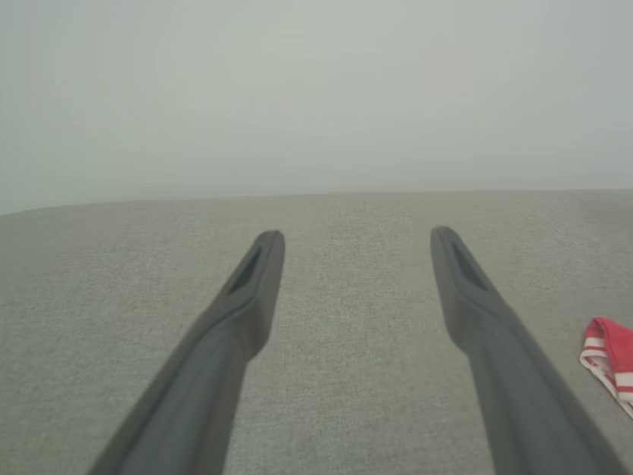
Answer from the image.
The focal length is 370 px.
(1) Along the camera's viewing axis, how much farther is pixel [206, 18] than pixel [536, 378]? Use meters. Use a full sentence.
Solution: Compared with pixel [536, 378], pixel [206, 18] is farther from the lens by 0.435 m.
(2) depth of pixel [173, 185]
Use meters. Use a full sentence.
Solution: In this image, the depth of pixel [173, 185] is roughly 0.633 m.
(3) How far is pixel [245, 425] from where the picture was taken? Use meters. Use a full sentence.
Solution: The estimated depth of pixel [245, 425] from the camera is 0.218 m.
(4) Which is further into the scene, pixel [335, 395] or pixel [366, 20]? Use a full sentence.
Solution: Of the pair pixel [335, 395] and pixel [366, 20], the one farther out is pixel [366, 20].
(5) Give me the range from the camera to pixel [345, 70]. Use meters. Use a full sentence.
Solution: From the lens, pixel [345, 70] is about 0.526 m away.
